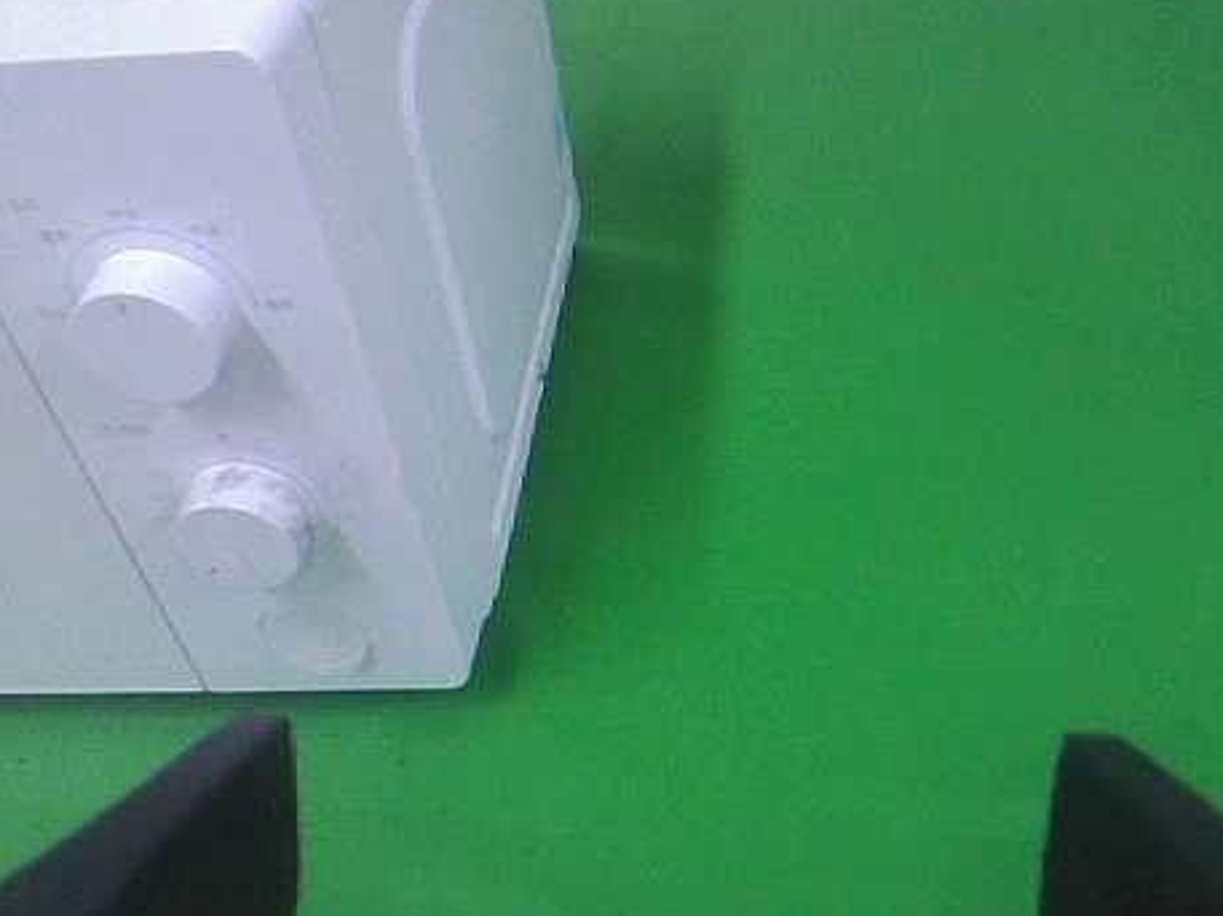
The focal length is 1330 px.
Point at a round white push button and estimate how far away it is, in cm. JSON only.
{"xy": [317, 638], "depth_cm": 42.3}
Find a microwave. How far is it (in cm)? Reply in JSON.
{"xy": [204, 183], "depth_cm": 30.4}
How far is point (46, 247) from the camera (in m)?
0.32
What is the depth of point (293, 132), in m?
0.30
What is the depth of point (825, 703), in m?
0.45
